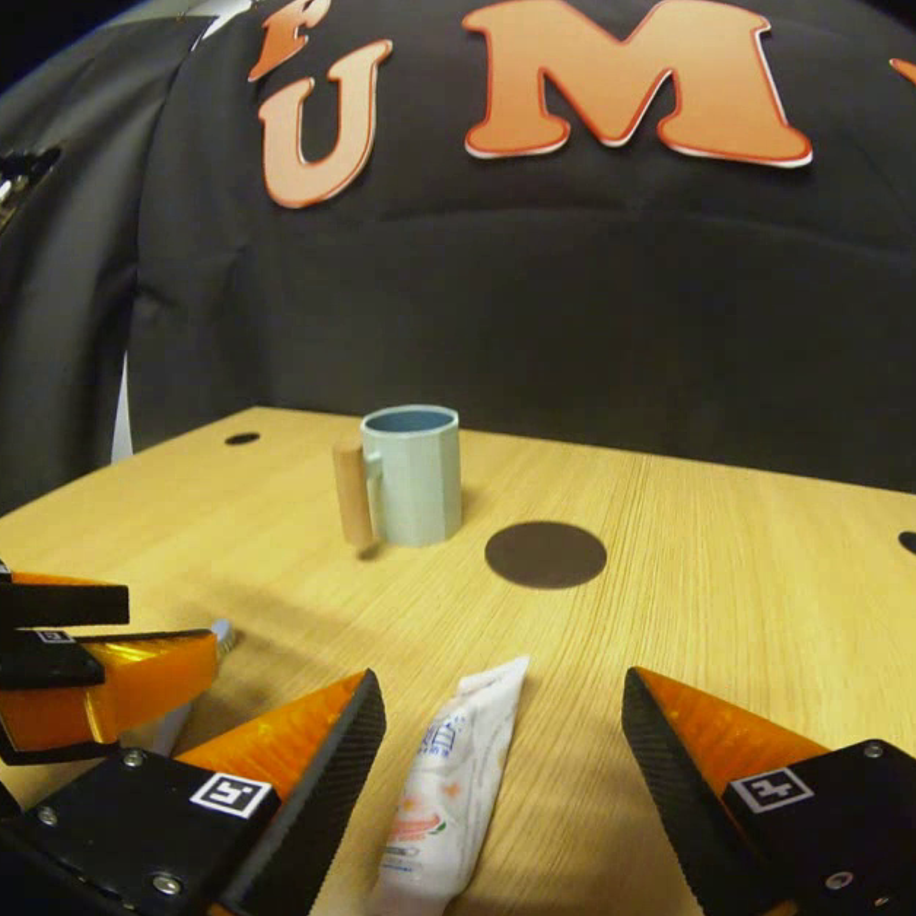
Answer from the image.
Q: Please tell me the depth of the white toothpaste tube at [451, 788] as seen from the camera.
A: around 158 millimetres
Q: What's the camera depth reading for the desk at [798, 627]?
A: around 260 millimetres
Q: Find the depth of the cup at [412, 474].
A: around 338 millimetres
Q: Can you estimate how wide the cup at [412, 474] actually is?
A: around 93 millimetres
